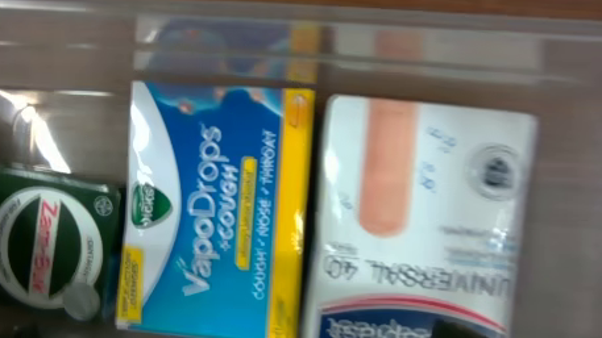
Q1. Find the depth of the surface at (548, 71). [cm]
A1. About 16.4 centimetres

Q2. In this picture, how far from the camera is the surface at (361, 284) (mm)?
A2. About 175 millimetres

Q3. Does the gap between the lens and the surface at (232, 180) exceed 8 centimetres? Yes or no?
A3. Yes

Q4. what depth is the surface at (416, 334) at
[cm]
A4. About 17.7 centimetres

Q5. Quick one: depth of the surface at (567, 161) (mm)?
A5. About 221 millimetres

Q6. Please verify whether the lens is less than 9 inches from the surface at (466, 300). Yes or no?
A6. Yes

